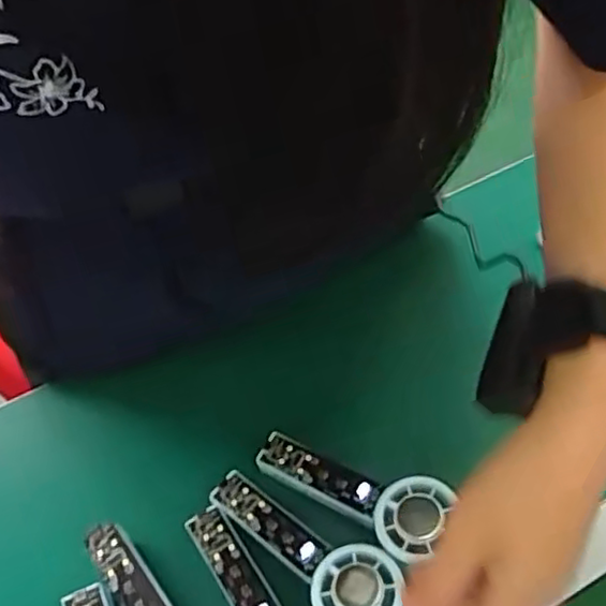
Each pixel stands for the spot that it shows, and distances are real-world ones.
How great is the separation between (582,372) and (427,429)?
234 mm

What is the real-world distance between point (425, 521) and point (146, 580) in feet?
0.60

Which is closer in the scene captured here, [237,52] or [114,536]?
[237,52]

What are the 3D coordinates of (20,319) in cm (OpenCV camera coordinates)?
(-17.9, 1.1, 45.2)

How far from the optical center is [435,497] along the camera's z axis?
430 millimetres

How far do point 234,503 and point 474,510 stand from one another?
0.728 ft

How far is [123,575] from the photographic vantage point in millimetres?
436

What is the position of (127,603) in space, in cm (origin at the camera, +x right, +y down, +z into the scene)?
(-11.1, 18.9, 42.7)

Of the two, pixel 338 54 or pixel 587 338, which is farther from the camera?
pixel 587 338

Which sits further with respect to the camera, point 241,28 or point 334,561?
point 334,561

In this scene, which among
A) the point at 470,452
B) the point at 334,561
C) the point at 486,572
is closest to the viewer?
the point at 486,572

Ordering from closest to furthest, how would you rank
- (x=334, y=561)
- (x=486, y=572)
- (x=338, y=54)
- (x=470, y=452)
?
(x=338, y=54) < (x=486, y=572) < (x=334, y=561) < (x=470, y=452)

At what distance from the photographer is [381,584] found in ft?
1.33

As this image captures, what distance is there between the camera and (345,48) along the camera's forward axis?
0.20m

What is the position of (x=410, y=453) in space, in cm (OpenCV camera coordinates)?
(8.0, 11.2, 49.9)

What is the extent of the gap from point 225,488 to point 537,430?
252 millimetres

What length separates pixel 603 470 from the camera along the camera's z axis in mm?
274

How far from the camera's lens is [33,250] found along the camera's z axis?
38.9 centimetres

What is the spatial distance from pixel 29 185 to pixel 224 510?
258 mm

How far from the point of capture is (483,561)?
0.27 metres

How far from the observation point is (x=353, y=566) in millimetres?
411

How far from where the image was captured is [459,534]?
0.28 meters

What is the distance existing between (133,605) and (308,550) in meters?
0.12
